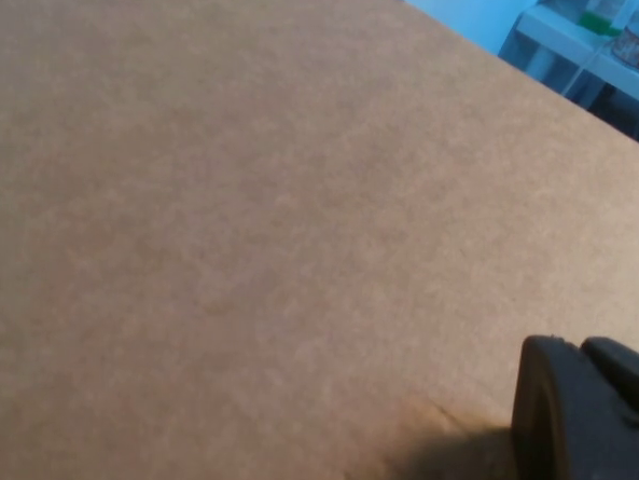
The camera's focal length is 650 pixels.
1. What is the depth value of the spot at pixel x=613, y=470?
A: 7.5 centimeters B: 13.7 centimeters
A: 7.5 centimeters
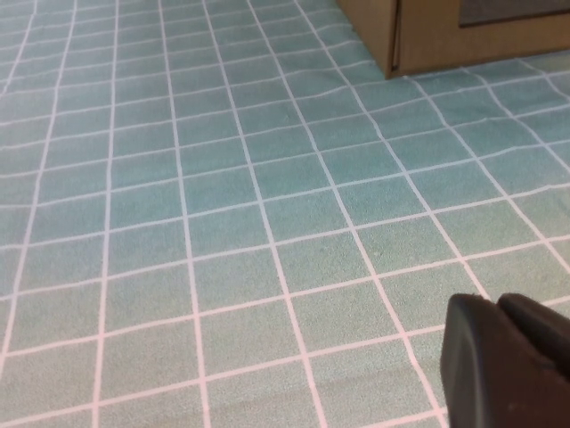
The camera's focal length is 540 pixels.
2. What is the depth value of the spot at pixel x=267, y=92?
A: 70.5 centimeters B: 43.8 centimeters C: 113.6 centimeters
B: 43.8 centimeters
